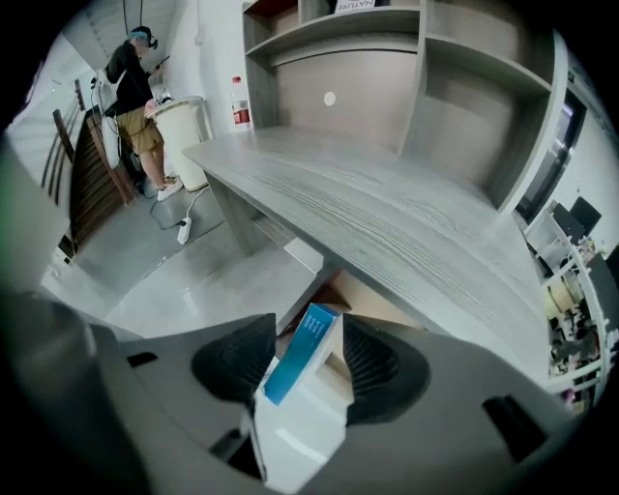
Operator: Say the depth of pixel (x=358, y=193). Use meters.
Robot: Close to 0.142 meters.
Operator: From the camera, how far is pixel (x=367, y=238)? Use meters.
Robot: 0.103 meters.
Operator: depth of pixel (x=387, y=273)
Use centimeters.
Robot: 8.5 centimeters or so.
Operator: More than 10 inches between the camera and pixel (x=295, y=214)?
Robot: No.
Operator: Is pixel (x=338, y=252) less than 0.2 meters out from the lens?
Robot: Yes.
